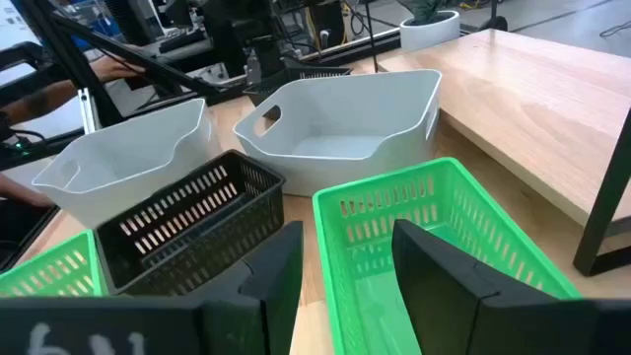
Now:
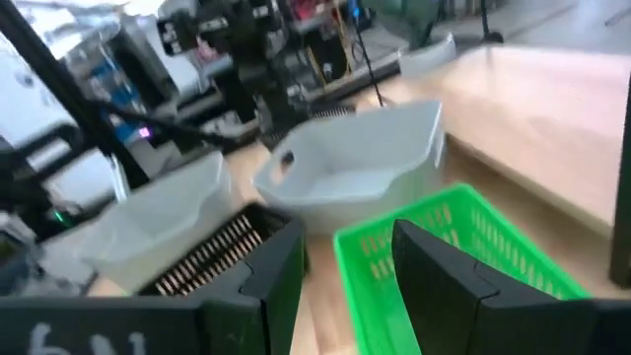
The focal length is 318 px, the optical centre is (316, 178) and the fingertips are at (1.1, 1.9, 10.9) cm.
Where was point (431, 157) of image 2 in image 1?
[422, 128]
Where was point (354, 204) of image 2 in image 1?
[338, 165]
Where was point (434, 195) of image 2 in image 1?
[420, 166]
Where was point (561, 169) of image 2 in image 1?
[551, 157]
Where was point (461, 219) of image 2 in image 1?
[444, 192]
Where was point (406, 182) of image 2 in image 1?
[394, 150]
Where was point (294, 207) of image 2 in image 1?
[275, 162]
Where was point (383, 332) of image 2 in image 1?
[351, 296]
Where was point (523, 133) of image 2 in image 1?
[516, 119]
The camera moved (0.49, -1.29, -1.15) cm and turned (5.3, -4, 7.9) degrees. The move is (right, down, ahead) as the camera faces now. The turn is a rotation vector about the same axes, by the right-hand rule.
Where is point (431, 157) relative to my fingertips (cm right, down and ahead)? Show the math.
Same point in image 1: (422, 128)
Lens distortion: small
With the camera's turn undone = (422, 128) rotated by (-5.3, 4, -7.9) degrees = (440, 141)
Disparity in y = 141 − 157 = -16 px
Pixels from centre = 141 − 178 = -37 px
Depth = (focal length × move down − pixels from centre × move ahead) / disparity = (318 × (-1.29) − (-37) × (-1.15)) / (-16) = (-410.22 − 42.55) / (-16) = -452.77 / (-16) = 28.3 cm
Right of the camera = (x − centre x) × depth / focal length = (431 − 316) × 28.3 / 318 = 10.2 cm
Down from the camera = (y − centre y) × depth / focal length = (157 − 178) × 28.3 / 318 = -1.9 cm
Offset = (right, down, depth) − fingertips = (10.2, -1.9, 28.3) − (1.1, 1.9, 10.9) = (9.1, -3.8, 17.4) cm
Between the fingers? no
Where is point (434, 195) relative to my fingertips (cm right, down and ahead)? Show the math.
Same point in image 1: (420, 166)
Lens distortion: small
With the camera's turn undone = (420, 166) rotated by (-5.3, 4, -7.9) degrees = (444, 179)
Disparity in y = 179 − 195 = -16 px
Pixels from centre = 179 − 178 = 1 px
Depth = (focal length × move down − pixels from centre × move ahead) / disparity = (318 × (-1.29) − 1 × (-1.15)) / (-16) = (-410.22 − (-1.15)) / (-16) = -409.07 / (-16) = 25.6 cm
Right of the camera = (x − centre x) × depth / focal length = (434 − 316) × 25.6 / 318 = 9.5 cm
Down from the camera = (y − centre y) × depth / focal length = (195 − 178) × 25.6 / 318 = 1.4 cm
Offset = (right, down, depth) − fingertips = (9.5, 1.4, 25.6) − (1.1, 1.9, 10.9) = (8.4, -0.5, 14.7) cm
Between the fingers? no
